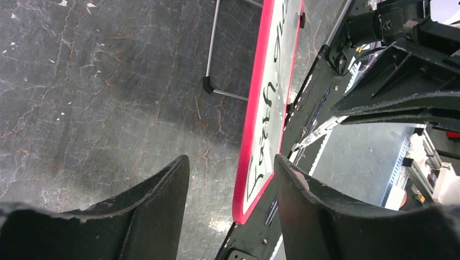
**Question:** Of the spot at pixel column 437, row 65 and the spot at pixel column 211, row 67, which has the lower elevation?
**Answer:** the spot at pixel column 211, row 67

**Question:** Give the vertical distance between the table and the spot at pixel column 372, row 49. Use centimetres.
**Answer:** 1.9 centimeters

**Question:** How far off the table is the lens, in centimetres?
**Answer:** 31.8 centimeters

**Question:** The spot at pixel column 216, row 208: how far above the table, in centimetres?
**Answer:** 0.0 centimeters

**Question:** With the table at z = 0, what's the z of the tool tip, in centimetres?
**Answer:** 19.4 centimeters

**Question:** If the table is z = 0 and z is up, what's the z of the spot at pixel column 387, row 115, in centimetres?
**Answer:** 21.3 centimeters

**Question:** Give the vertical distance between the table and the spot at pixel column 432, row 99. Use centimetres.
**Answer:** 24.9 centimeters

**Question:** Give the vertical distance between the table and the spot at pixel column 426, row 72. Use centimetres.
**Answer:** 23.9 centimeters

